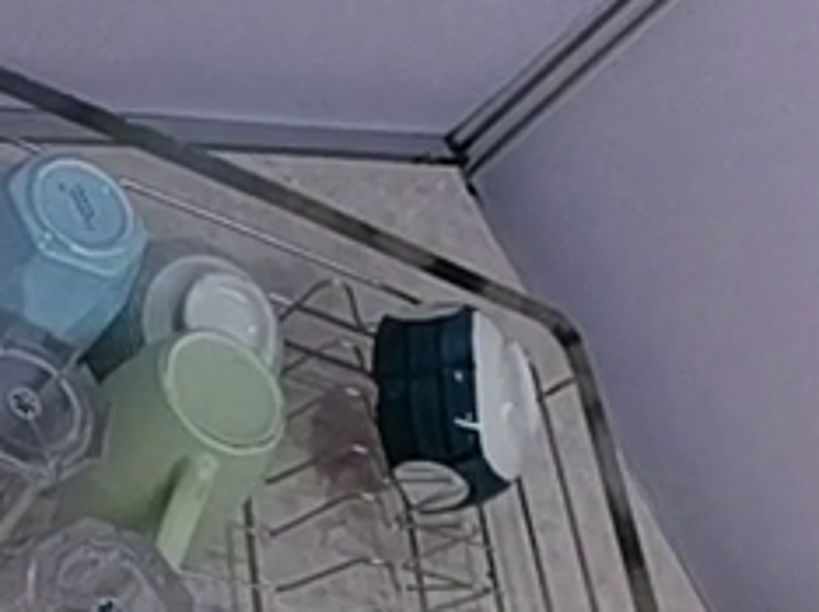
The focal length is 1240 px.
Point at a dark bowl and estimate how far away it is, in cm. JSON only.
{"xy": [453, 403], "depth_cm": 61.9}
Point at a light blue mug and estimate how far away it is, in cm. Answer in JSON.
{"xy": [33, 253], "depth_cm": 43.7}
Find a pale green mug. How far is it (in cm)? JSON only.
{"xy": [180, 428], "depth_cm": 45.5}
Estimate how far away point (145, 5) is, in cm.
67.3
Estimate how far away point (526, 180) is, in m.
1.041
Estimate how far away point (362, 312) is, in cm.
77.9
